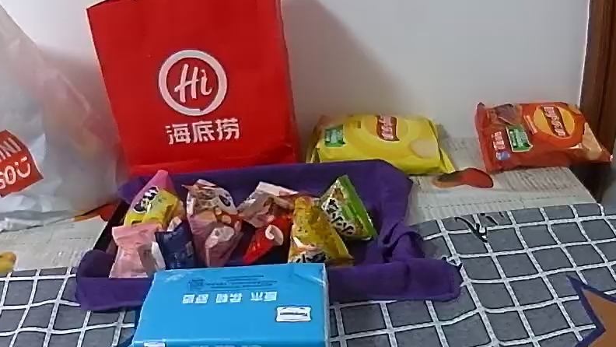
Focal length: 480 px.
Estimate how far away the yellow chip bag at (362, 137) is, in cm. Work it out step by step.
Real size: about 17.3 cm
Opposite edges: (316, 131), (444, 150)
Apparent size = sqrt((444 - 316)^2 + (150 - 131)^2) = 129 px
Distance = focal length * real size / apparent size = 480 * 17.3 / 129 = 64.4 cm
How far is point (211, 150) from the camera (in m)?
0.592
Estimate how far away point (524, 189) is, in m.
0.588
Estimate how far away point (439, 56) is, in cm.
65.0
